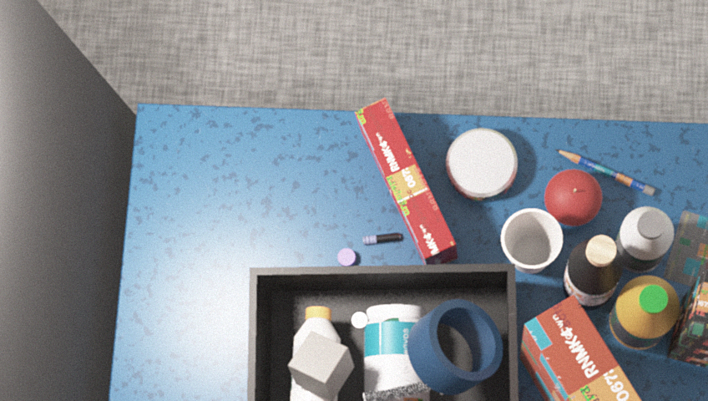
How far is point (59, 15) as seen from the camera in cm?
288.5

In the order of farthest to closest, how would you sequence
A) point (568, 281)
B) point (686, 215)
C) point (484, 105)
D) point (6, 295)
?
point (484, 105)
point (686, 215)
point (568, 281)
point (6, 295)

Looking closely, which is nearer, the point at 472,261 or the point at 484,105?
the point at 472,261

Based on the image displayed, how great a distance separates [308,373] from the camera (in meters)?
1.614

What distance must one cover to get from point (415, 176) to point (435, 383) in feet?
0.799

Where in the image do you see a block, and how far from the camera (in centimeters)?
[321, 365], 161.7 centimeters

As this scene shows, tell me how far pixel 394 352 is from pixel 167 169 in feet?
1.253

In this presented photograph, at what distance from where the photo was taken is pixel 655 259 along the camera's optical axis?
65.81 inches

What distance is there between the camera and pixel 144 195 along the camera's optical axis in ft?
5.998

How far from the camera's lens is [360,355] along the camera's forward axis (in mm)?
1757

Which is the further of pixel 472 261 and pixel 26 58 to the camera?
pixel 472 261

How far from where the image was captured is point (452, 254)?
1.736 metres

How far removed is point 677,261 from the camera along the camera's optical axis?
174.9 cm

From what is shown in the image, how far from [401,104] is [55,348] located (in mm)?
1260

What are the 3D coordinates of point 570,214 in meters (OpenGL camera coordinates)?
(0.253, -0.016, -1.720)

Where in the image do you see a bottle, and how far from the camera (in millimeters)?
(644, 239), 1630 millimeters

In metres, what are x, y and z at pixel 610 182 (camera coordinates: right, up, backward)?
(0.309, 0.022, -1.777)

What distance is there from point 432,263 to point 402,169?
118mm

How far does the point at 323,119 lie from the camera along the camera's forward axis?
1828 millimetres
